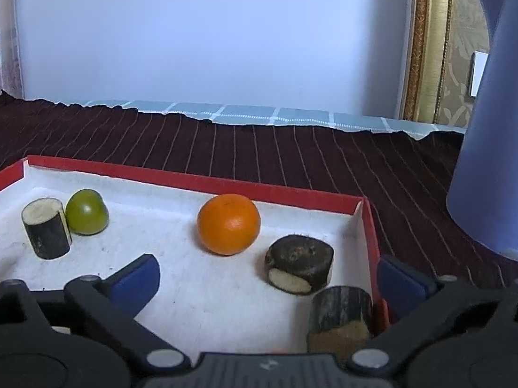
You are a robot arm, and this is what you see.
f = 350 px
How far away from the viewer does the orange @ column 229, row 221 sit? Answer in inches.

8.7

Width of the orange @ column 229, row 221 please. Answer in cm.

4.2

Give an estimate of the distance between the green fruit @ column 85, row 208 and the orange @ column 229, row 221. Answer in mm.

111

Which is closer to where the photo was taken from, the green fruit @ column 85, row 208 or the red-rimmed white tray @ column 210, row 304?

red-rimmed white tray

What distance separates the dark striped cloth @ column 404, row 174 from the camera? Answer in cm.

37.1

